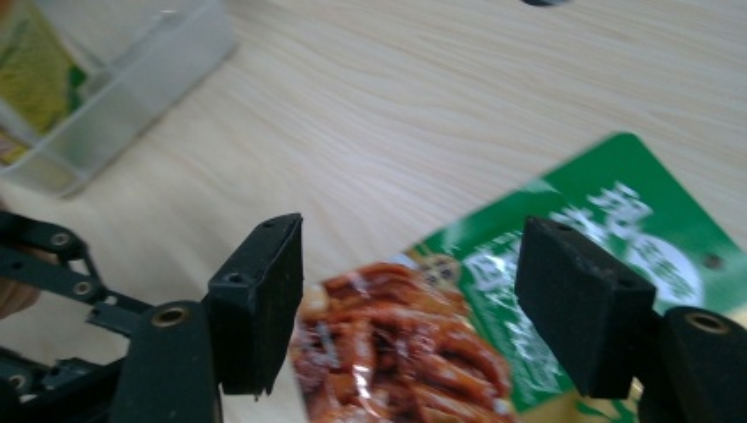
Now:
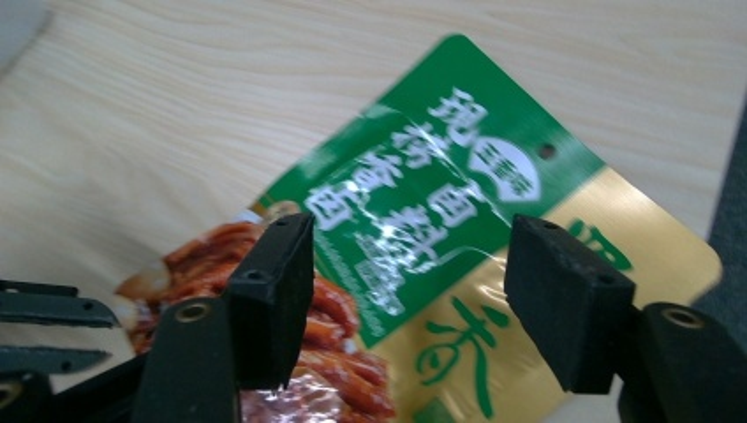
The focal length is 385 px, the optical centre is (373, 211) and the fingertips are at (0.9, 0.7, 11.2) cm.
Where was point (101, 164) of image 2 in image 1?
[269, 184]
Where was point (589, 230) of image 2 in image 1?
out of view
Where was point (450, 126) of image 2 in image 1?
[609, 216]
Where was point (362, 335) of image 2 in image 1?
[513, 399]
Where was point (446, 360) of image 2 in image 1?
out of view
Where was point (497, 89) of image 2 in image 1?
[664, 190]
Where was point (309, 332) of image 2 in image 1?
[460, 383]
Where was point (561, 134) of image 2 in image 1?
[728, 247]
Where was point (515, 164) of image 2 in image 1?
[676, 267]
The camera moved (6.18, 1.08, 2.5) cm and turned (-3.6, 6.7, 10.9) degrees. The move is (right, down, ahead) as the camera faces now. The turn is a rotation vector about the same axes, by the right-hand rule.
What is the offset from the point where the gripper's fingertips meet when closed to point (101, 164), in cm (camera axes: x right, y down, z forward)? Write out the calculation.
Match in image 1: (269, 184)
Lens distortion: small
With the camera's turn undone = (269, 184) rotated by (3.6, -6.7, -10.9) degrees = (213, 184)
Parallax in x = 213 - 101 = 112 px
Pixels from centre = 213 - 373 = -160 px
Depth = (focal length × move right - pixels from centre × move ahead) / parallax = (385 × 6.18 - (-160) × 2.5) / 112 = (2379.3 - (-400)) / 112 = 2779.3 / 112 = 24.8 cm
Right of the camera ≈ -17.7 cm
Down from the camera ≈ -3.1 cm
From the fingertips = (right, down, depth) - fingertips = (-17.7, -3.1, 24.8) - (0.9, 0.7, 11.2) = (-18.6, -3.8, 13.6) cm
Would closing now pinch that exact spot? no
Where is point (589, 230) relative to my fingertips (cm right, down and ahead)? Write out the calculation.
Match in image 1: out of view, so can't triangulate
Depth ≈ 16.4 cm
Right of the camera = (x - centre x) × depth / focal length = (589 - 373) × 16.4 / 385 = 9.2 cm
Down from the camera = (y - centre y) × depth / focal length = (230 - 211) × 16.4 / 385 = 0.8 cm
From the fingertips = (right, down, depth) - fingertips = (9.2, 0.8, 16.4) - (0.9, 0.7, 11.2) = (8.3, 0.1, 5.2) cm
Would closing now pinch that exact spot? no
